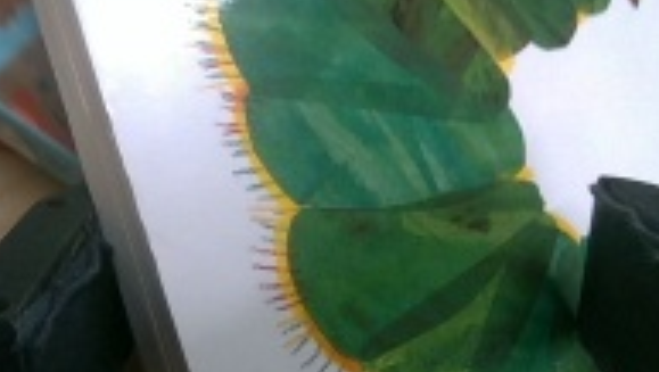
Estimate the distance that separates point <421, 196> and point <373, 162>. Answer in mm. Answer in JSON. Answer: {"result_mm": 8}
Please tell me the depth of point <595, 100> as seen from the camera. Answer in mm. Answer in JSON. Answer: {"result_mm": 113}
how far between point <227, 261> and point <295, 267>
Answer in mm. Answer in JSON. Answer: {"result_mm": 8}
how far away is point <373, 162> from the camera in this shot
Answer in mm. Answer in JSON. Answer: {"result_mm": 89}
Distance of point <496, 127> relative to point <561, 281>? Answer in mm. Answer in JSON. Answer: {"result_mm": 22}
